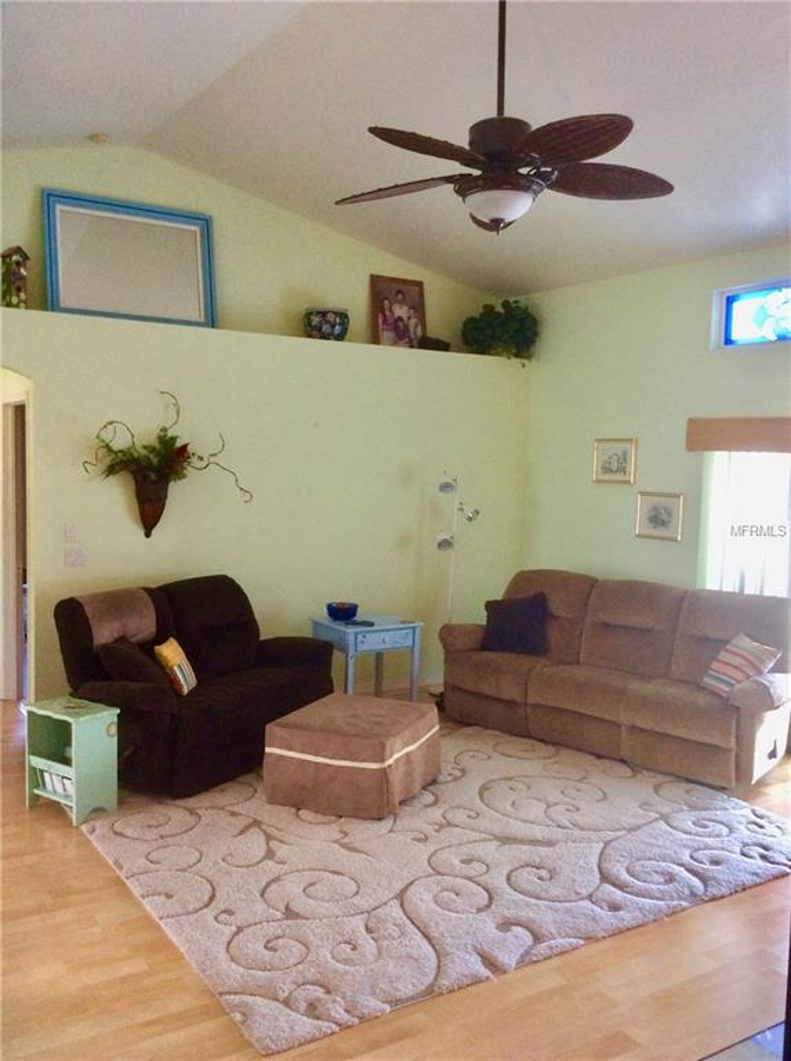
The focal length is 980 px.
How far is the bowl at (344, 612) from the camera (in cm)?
680.4
